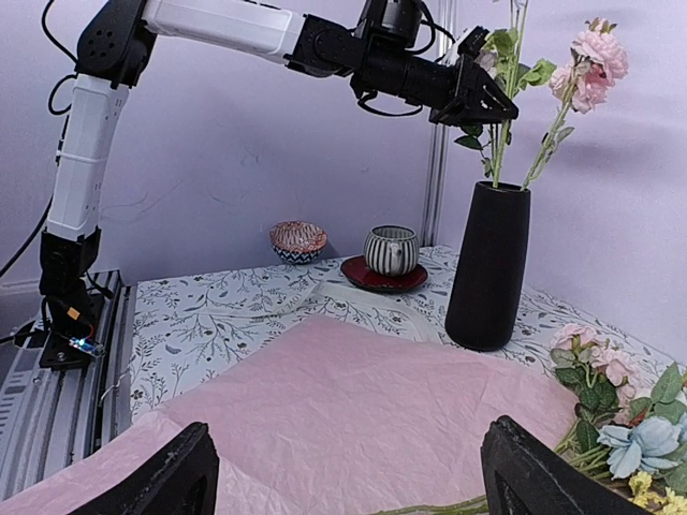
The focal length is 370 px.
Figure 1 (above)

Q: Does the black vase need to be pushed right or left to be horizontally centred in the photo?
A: Left
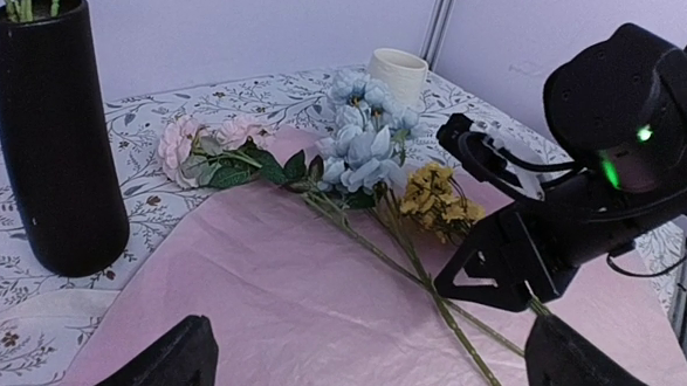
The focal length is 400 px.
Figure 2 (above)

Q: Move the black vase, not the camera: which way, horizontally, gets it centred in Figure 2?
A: Right
